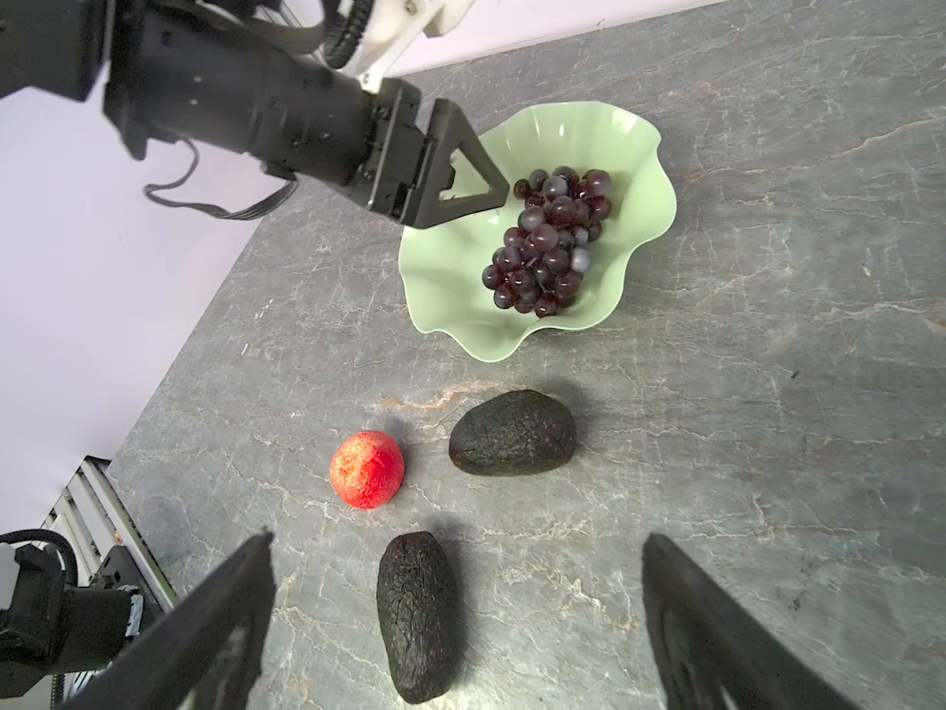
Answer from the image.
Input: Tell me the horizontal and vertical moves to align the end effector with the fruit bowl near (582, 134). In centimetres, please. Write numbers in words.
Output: right by eleven centimetres and up by five centimetres
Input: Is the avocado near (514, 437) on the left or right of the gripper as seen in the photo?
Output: right
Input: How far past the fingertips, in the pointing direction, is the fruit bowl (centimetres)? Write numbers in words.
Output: thirty-two centimetres
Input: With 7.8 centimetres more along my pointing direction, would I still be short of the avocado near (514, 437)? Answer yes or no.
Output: yes
